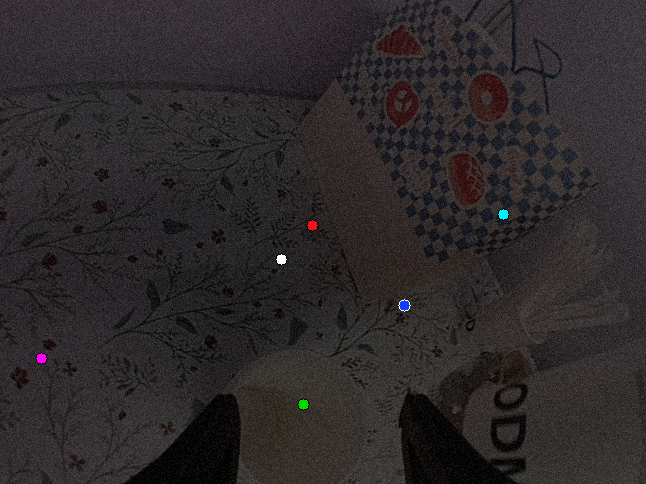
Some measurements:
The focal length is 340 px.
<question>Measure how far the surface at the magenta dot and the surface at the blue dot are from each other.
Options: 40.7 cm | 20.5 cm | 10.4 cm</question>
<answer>40.7 cm</answer>
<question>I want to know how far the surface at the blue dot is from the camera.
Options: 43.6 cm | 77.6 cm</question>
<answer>43.6 cm</answer>
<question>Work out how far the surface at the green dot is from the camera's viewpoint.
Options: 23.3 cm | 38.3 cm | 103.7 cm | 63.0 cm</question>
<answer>23.3 cm</answer>
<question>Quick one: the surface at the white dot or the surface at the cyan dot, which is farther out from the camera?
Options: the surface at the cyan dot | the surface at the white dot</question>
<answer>the surface at the white dot</answer>
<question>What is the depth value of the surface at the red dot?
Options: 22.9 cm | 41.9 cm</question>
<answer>41.9 cm</answer>
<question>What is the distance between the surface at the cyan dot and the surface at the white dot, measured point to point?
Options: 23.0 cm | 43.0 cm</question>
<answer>23.0 cm</answer>
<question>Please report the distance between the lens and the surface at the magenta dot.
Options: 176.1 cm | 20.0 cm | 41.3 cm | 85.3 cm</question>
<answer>20.0 cm</answer>
